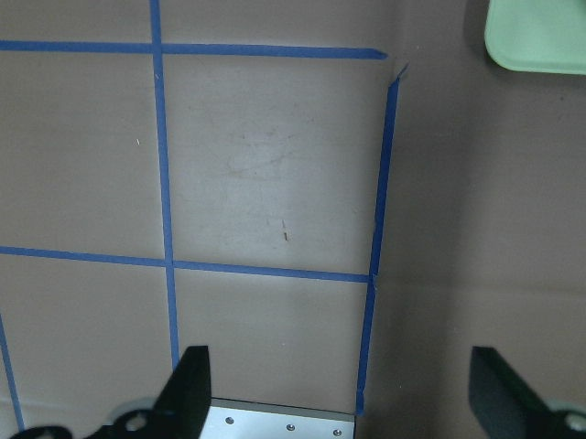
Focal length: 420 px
Estimate how far from the lens point x=189, y=180 is. (in cm) Digits only. 47.3
Work out how far point x=242, y=92 is from the camera's viewpoint. (in cm) Digits only. 43.8
closest to cam between point x=535, y=396 and point x=548, y=145? point x=535, y=396
How far is point x=113, y=246 from me, looking through this camera? (in cm) Digits only. 50.8
Please tell me the depth of point x=59, y=358 as seen from the camera. (in cm) Digits only. 56.6
Tell me how far into the scene point x=472, y=243 sits, measured from the camera. (in cm) Digits only. 46.0
